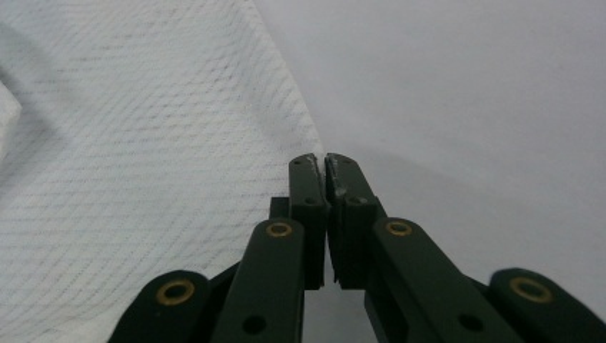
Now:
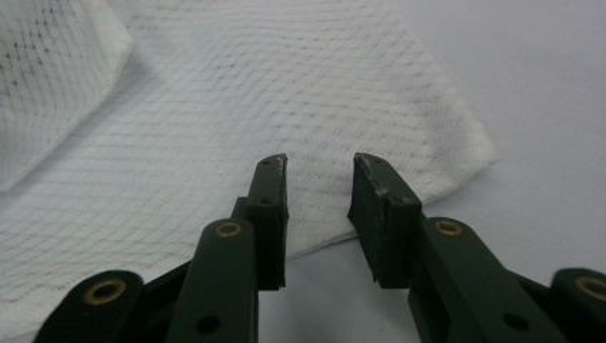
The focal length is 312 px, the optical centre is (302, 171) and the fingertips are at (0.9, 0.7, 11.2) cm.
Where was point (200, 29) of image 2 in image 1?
[110, 78]
